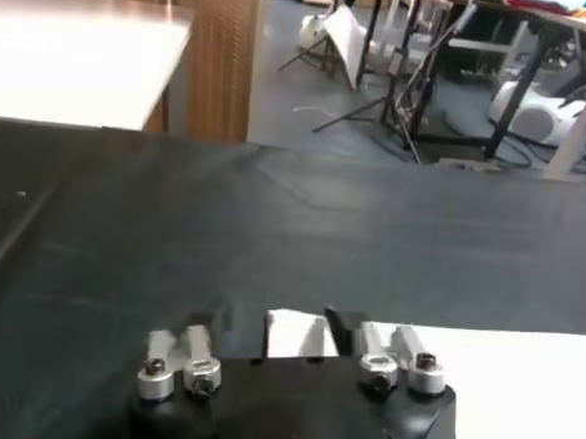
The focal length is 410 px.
[request] Give the depth of the spot at pixel (493,317) relative to the camera. Reply in plain English.
[reply] The camera is 26.2 centimetres from the spot at pixel (493,317).
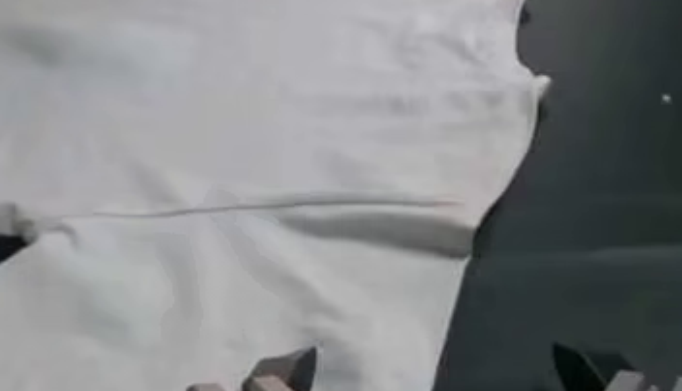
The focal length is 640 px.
[request] Give the depth of the spot at pixel (202,28) relative to the camera. Reply in plain English.
[reply] The camera is 49.0 centimetres from the spot at pixel (202,28).
